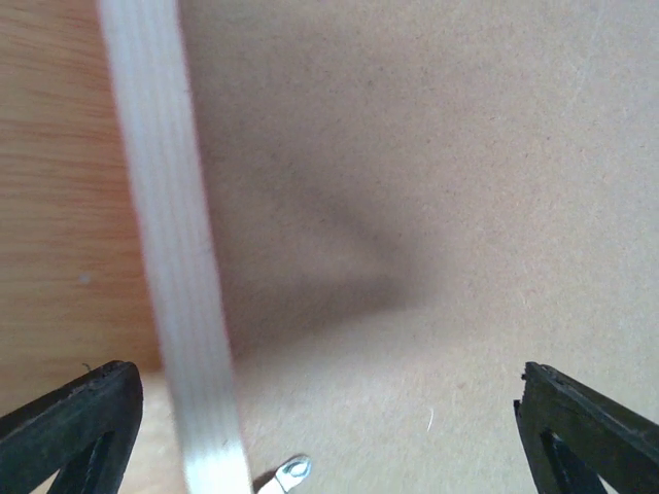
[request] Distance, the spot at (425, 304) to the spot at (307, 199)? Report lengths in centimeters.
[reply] I'd say 5.3 cm.
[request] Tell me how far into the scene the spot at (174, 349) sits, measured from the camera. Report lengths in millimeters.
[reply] Somewhere near 93 mm.
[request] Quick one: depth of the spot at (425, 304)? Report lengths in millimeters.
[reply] That's 131 mm.
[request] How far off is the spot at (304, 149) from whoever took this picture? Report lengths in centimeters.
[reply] Somewhere near 10.9 cm.
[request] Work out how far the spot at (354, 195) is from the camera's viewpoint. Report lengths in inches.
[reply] 4.6 in, roughly.
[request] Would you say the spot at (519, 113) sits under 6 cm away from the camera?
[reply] Nope.
